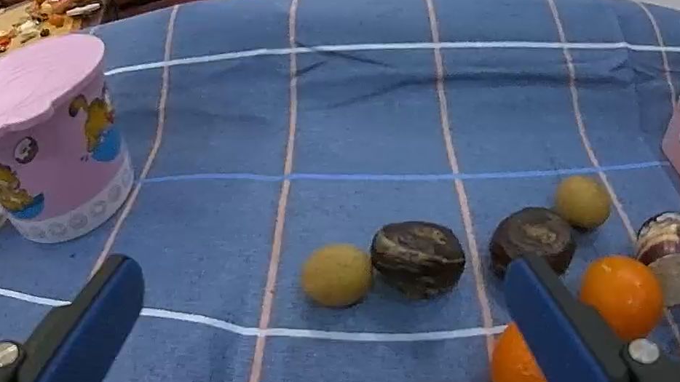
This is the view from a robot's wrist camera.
Pulling the pink cartoon mug toward the side edge of the photo it's farthest from: right or left?
Answer: Right
Should I advise someone starting from the pink cartoon mug to search to the left in the image for the small yellow-green fruit at (338, 273)?
Answer: No
If the image is revealed gradually from the bottom up, which of the small yellow-green fruit at (338, 273) or the pink cartoon mug appears first?
Answer: The small yellow-green fruit
In a top-to-bottom list of what's in the photo, would the small yellow-green fruit at (338, 273) be placed ahead of the pink cartoon mug?
Answer: No
